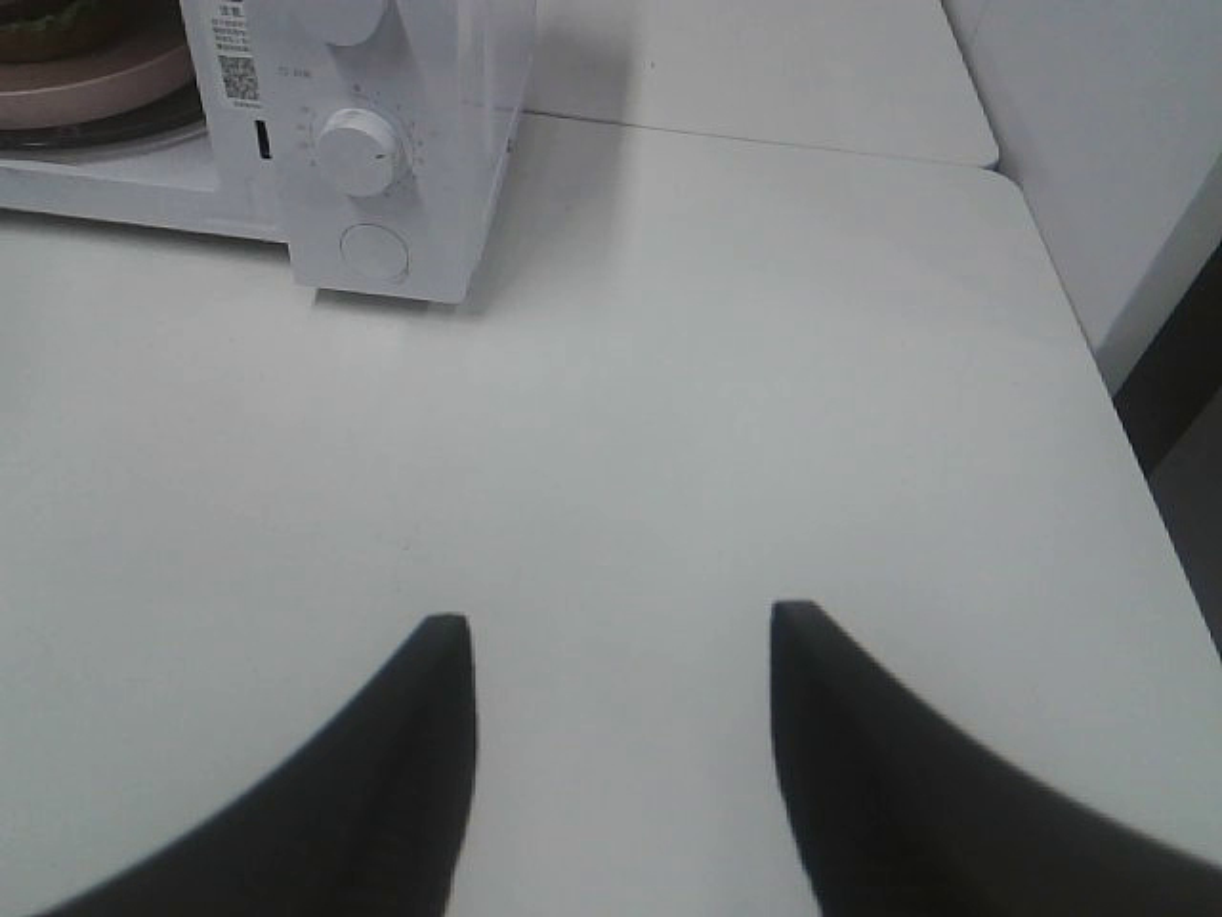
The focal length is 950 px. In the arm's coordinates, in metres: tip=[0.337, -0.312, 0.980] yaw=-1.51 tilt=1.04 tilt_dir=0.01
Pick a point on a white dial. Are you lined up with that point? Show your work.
White dial: at (358, 151)
Spot straight below the gripper: below the image
Offset right in the image ≈ -0.093 m
Offset up in the image ≈ 0.316 m
Image right, in the arm's axes = (cos(yaw), sin(yaw)) = (cos(-1.51), sin(-1.51)) = (0.061, -0.998)
Image up, in the arm's axes = (-sin(yaw), cos(yaw)) = (0.998, 0.061)
Move = offset right * image right + offset up * image up = -0.093 * (0.061, -0.998) + 0.316 * (0.998, 0.061) = (0.310, 0.112) m
Goal = tip + move = (0.337, -0.312) + (0.310, 0.112) = (0.647, -0.200) m
Length of the move = sqrt(0.310^2 + 0.112^2) = 0.330 m
Lined up (within 0.02 m)? 0.330 >= 0.02, so no
